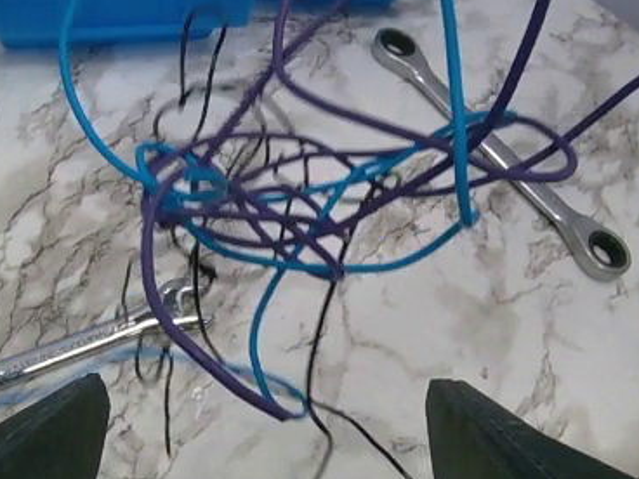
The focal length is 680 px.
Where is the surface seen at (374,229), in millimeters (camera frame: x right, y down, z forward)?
(32, -5, 401)

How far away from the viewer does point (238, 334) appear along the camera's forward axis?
333mm

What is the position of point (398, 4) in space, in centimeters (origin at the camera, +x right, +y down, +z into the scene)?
(5.9, -17.6, 53.7)

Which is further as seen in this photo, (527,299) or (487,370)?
(527,299)

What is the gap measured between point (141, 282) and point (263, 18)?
228 mm

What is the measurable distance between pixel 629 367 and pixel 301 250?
0.209 m

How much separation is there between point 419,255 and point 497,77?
19.9cm

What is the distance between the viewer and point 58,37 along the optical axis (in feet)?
1.247

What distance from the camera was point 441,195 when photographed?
0.434 metres

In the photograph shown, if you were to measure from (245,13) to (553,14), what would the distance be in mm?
309

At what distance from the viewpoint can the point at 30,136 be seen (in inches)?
14.29

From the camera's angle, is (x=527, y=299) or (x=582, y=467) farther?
(x=527, y=299)

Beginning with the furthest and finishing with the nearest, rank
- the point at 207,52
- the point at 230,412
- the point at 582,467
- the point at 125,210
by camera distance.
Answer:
the point at 207,52 > the point at 125,210 > the point at 230,412 > the point at 582,467

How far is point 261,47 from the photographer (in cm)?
45.9

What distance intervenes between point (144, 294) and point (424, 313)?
5.99 inches

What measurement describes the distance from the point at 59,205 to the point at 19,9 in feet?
0.337

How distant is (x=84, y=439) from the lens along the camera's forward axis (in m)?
0.128

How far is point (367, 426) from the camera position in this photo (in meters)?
0.327

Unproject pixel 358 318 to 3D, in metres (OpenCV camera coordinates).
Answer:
(0.021, 0.042, 0.361)

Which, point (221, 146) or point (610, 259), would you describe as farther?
point (610, 259)

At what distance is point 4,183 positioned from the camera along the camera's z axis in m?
0.341

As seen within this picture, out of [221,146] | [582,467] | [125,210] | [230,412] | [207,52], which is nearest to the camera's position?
[582,467]

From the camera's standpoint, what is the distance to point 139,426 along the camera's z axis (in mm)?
292
